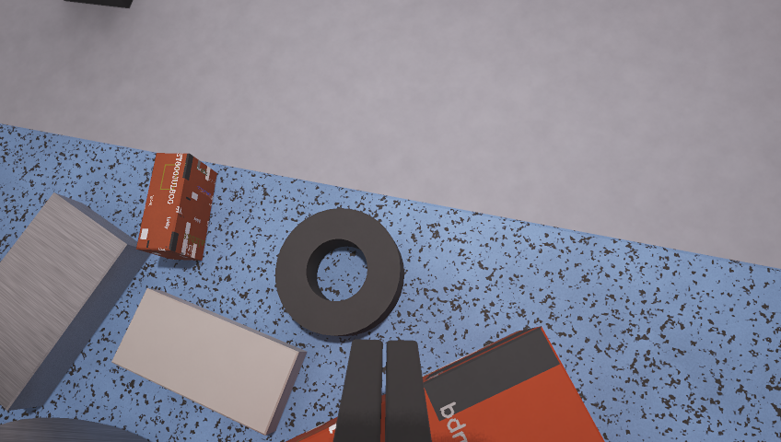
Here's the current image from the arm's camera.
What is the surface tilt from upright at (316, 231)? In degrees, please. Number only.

90

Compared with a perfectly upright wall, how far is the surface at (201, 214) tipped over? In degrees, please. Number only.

0

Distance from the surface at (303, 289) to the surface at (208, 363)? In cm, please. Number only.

6

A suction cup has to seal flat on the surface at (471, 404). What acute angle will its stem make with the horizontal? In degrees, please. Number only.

90

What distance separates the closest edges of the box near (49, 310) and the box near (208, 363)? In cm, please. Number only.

2

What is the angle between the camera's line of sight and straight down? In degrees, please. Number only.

17

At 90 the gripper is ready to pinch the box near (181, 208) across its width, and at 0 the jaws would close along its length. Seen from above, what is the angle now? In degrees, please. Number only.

87

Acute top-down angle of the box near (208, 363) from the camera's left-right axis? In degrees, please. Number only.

21

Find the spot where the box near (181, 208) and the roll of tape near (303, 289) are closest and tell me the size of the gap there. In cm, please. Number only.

5

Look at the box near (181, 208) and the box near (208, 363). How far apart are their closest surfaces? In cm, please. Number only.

2

